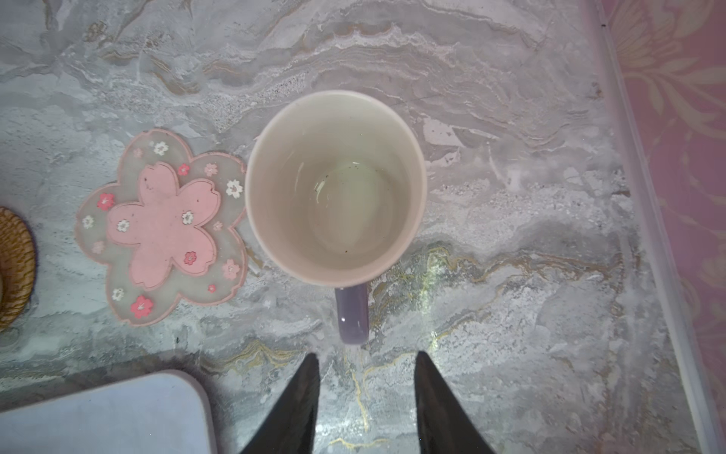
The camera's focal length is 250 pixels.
<question>At what distance from the camera does the lavender mug seen at column 335, row 185 appear? No need to be exact. Write numbers in words.</question>
<answer>twenty-one centimetres</answer>
<question>Judge whether the spot at column 598, row 335 lies more than 40 centimetres away from the camera. (Y/N)</question>
<answer>N</answer>
<question>Please tell me the depth of the spot at column 408, row 263 as seen from the camera. No need to be exact. Write numbers in words.</question>
<answer>twenty-one centimetres</answer>
<question>depth from camera for the spot at column 152, row 97
No need to be exact. Write numbers in words.</question>
<answer>twenty-three centimetres</answer>
<question>What is the depth value of the spot at column 180, row 386? No need to be exact. Write numbers in words.</question>
<answer>twenty centimetres</answer>
<question>In this picture, how far from the camera is the spot at column 467, row 174? No need to be exact. Write numbers in words.</question>
<answer>twenty-one centimetres</answer>
<question>what is distance between the spot at column 462, row 91 and the lavender mug seen at column 335, row 185
No need to be exact. Write numbers in words.</question>
<answer>thirteen centimetres</answer>
